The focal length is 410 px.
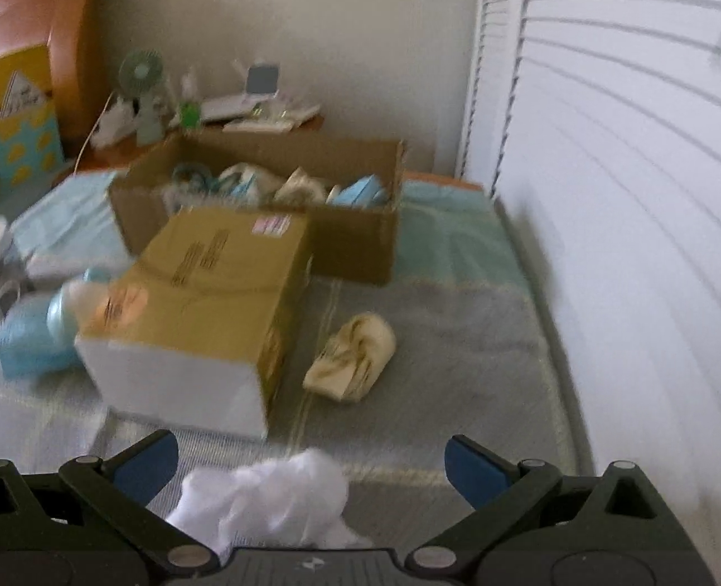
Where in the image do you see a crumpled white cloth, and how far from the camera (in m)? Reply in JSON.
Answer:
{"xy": [271, 502], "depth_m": 0.139}

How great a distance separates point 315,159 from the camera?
0.380 meters

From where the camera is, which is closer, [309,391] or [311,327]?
[309,391]

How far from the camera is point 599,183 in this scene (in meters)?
0.244

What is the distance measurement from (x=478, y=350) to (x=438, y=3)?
866mm

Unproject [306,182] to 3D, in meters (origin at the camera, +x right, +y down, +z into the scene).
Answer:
(-0.043, -0.093, 0.339)

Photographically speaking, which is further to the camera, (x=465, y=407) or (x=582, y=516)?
(x=465, y=407)

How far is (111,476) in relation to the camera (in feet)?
0.260

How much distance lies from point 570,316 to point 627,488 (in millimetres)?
224

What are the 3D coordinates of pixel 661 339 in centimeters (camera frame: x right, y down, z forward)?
(15.1, 1.8, 16.6)

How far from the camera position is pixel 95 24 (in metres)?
0.674

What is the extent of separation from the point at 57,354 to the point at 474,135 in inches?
32.81

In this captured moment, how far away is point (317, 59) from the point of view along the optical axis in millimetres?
863

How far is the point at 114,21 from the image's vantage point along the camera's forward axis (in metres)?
0.764

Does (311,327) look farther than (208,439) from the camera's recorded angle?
Yes

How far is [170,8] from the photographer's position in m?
0.764

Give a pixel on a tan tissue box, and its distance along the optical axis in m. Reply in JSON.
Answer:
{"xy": [211, 291], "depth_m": 0.193}

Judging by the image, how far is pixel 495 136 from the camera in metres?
0.496

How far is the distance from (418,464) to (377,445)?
0.90 inches

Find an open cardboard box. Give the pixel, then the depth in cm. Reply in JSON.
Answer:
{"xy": [356, 236], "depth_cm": 27.5}
